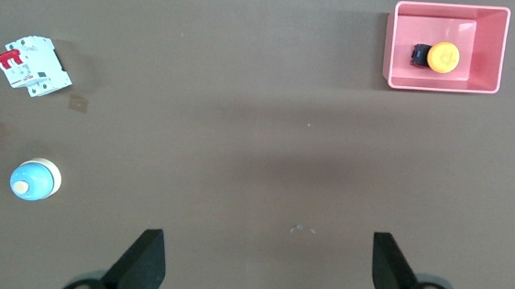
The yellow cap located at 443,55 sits 36 cm from the gripper's fingertips.
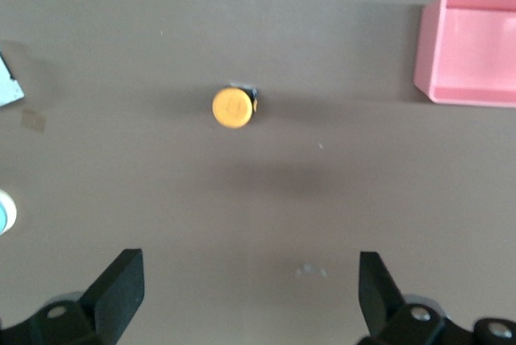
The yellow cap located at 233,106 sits 22 cm from the gripper's fingertips.
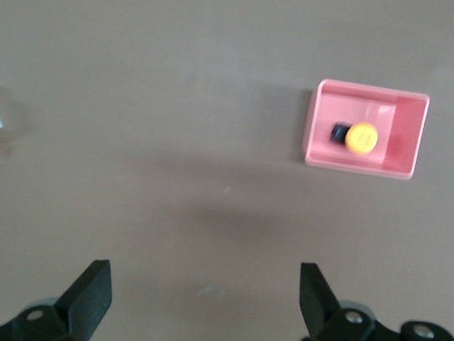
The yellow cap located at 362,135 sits 31 cm from the gripper's fingertips.
